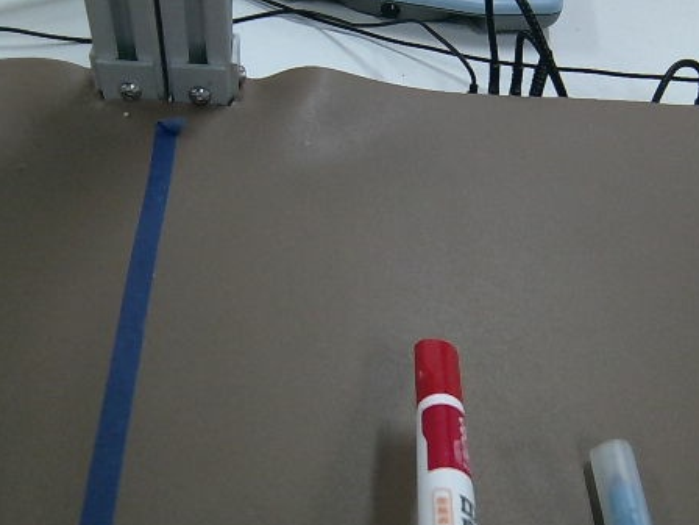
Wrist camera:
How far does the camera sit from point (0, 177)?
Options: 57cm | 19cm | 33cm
33cm
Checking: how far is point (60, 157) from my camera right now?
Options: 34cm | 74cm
34cm
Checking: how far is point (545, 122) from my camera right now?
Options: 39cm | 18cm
39cm
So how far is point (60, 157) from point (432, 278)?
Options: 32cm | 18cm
18cm
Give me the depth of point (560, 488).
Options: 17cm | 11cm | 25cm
25cm
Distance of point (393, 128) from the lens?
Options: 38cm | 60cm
38cm
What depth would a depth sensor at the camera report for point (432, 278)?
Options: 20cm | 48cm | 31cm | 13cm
31cm
